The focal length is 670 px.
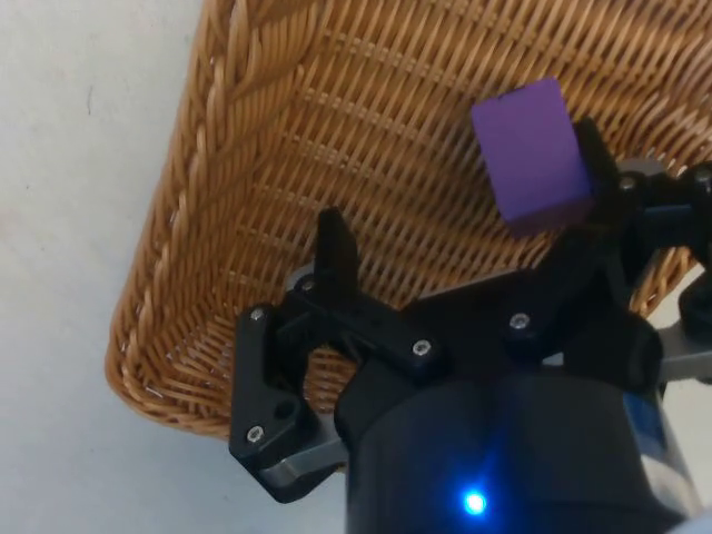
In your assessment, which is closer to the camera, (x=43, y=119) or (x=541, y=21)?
(x=541, y=21)

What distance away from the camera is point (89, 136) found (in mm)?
294

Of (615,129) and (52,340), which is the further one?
(52,340)

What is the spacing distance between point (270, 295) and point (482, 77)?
0.471 feet

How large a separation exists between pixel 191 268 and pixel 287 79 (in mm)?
89

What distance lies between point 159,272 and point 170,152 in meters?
0.05

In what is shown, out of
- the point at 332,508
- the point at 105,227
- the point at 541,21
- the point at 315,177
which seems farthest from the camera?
the point at 332,508

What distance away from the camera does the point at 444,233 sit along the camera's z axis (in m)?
0.32

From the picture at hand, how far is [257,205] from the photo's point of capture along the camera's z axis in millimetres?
305

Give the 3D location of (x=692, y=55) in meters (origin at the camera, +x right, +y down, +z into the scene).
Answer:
(0.127, -0.085, 0.260)

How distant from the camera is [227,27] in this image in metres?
0.20

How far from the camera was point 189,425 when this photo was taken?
0.31 m

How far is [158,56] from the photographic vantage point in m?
0.27

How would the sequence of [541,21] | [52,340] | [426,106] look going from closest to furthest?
[541,21] → [426,106] → [52,340]

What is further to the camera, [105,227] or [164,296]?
[105,227]

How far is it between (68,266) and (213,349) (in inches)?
3.31

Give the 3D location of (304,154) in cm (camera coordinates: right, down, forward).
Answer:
(-2.3, -5.4, 29.1)

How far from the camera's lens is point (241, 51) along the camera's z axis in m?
0.21

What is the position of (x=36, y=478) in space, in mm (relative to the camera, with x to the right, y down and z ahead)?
(-215, 134, 456)

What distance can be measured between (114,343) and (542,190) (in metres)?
0.18

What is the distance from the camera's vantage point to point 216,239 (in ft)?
0.96

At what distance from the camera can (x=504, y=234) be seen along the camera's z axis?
317 millimetres

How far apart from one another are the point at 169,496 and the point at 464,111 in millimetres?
337
